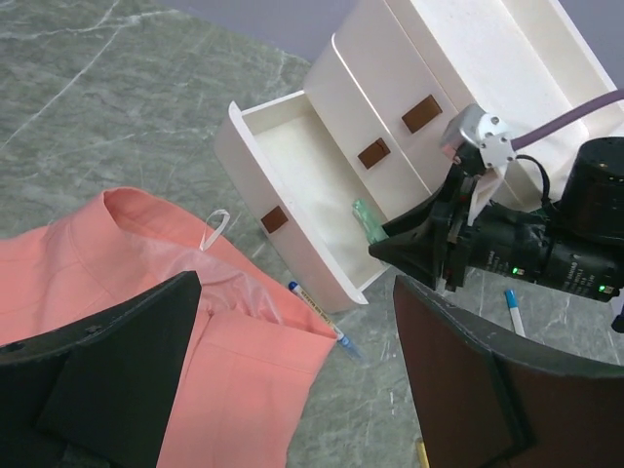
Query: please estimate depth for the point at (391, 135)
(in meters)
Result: 0.411 meters
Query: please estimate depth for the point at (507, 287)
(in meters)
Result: 0.657 meters
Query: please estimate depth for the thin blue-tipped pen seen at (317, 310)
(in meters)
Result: 0.463 meters
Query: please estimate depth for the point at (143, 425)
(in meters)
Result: 0.103 meters
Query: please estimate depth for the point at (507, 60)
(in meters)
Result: 0.398 meters
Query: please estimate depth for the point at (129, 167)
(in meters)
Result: 0.424 meters
